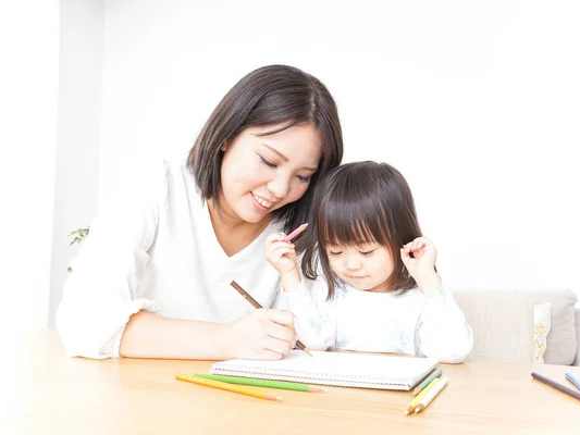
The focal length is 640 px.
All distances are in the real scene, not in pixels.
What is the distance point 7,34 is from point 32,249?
1.08m

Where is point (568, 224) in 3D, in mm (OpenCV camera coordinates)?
(1255, 32, 2880)

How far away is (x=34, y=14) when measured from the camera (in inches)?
129

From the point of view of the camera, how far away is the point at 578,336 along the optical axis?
2.85 m

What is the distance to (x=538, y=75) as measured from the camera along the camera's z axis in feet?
9.95

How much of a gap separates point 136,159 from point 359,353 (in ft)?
9.83

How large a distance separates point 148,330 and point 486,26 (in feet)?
9.19

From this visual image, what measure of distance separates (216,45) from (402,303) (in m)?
2.75

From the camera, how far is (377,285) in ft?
4.62

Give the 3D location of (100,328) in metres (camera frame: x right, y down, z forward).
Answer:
(-0.29, 0.17, 0.98)

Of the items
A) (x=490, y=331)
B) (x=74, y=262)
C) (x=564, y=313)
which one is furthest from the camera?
(x=564, y=313)

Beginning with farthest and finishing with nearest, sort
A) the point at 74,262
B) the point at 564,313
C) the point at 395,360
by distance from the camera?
the point at 564,313 → the point at 74,262 → the point at 395,360

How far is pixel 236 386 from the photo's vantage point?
28.4 inches

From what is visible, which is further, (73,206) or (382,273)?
(73,206)

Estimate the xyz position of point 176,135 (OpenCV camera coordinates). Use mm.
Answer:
(-672, -488, 3792)

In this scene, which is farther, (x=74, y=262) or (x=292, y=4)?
(x=292, y=4)

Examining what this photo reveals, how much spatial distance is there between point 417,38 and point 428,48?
0.27 ft

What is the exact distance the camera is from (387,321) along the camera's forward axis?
137 cm

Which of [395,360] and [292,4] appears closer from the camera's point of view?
[395,360]

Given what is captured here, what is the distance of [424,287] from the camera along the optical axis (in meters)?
1.25

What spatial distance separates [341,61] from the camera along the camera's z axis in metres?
3.48

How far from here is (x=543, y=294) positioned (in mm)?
2798

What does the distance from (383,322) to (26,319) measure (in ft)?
8.00
